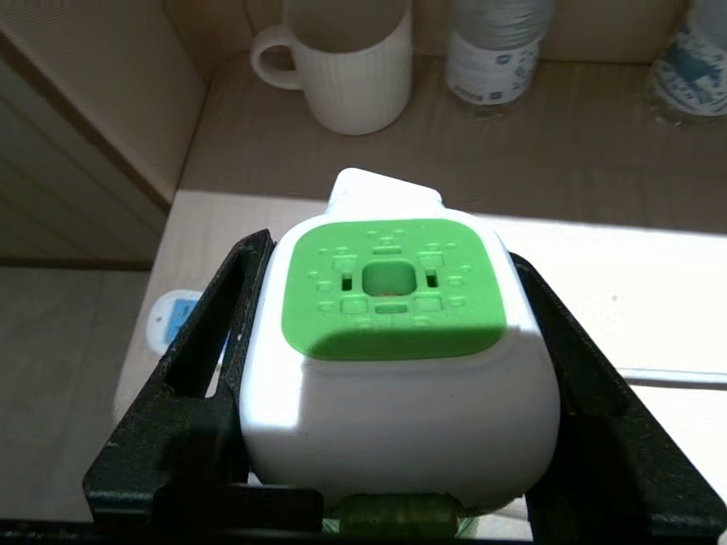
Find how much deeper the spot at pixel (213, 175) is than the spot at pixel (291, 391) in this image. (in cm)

It's 36.3 cm deeper.

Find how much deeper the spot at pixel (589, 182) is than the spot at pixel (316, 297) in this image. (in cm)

It's 30.7 cm deeper.

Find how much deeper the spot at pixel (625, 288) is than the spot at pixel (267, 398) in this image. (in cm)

It's 28.0 cm deeper.

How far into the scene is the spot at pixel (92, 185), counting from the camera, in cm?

It's roughly 81.9 cm from the lens.

